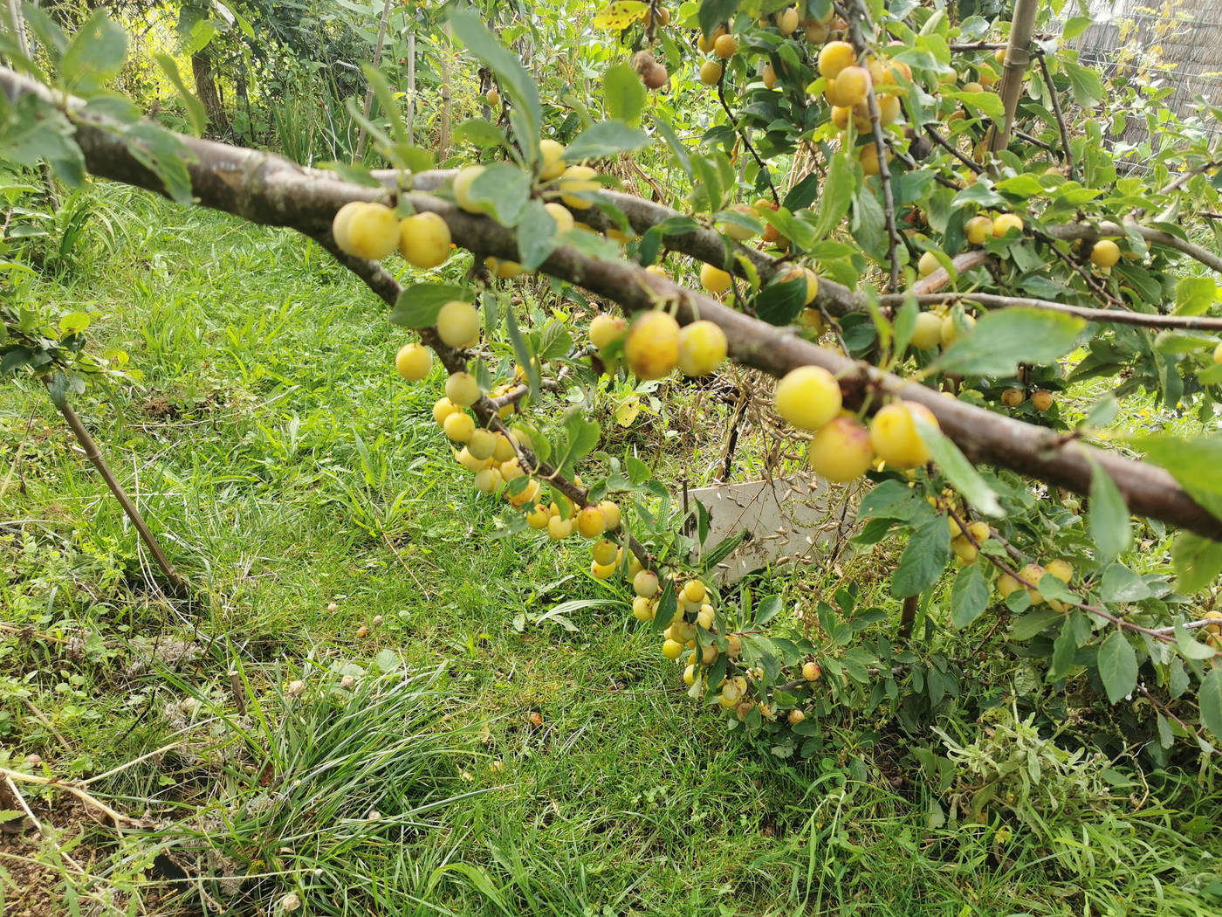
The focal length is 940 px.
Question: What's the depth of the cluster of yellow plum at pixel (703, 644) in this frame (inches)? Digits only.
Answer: 32.0

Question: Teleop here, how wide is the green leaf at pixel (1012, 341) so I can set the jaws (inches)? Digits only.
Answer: 1.0

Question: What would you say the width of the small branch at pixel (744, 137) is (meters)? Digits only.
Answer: 0.004

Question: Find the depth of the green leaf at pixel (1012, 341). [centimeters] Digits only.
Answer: 38.9

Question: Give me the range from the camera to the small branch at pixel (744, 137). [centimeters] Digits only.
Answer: 74.6

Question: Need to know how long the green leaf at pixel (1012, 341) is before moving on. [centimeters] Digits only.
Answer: 6.5

